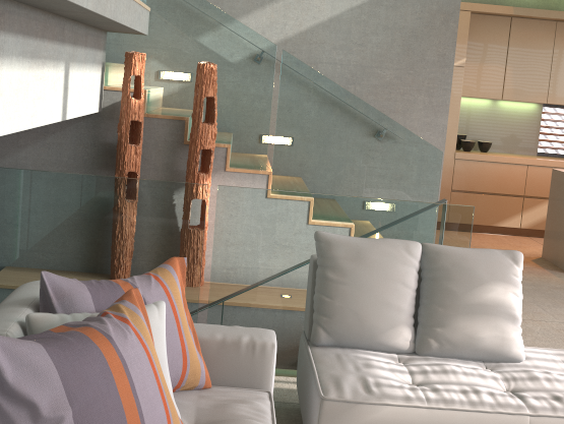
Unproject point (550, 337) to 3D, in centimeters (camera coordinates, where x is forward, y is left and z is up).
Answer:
(603, -178, -83)

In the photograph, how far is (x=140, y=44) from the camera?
6.53 metres

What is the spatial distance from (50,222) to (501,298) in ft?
7.38

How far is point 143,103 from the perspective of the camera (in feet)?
21.3

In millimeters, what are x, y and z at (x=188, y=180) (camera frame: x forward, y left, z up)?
(6426, 671, 227)

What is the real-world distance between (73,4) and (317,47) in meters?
4.41

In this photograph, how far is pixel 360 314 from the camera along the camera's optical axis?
12.9 feet

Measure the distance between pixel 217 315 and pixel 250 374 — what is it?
135 centimetres

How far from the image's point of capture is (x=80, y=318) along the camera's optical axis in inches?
108

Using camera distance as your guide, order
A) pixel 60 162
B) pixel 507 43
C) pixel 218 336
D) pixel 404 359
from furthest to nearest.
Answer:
pixel 507 43 > pixel 60 162 > pixel 404 359 > pixel 218 336

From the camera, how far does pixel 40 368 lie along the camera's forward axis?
222 centimetres

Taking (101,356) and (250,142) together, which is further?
(250,142)

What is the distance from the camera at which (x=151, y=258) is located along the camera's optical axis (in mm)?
4618

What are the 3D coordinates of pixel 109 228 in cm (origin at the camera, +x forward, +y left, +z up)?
(459, 88, -8)

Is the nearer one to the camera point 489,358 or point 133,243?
point 489,358

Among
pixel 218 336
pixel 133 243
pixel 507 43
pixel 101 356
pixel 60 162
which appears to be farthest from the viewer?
pixel 507 43

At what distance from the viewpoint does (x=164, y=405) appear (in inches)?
101

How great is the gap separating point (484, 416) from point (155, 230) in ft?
6.49

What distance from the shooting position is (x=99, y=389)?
232 centimetres

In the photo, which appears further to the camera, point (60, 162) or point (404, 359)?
point (60, 162)

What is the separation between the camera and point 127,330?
100.0 inches

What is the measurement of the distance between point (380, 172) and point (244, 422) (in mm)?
3987

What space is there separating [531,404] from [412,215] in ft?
4.68
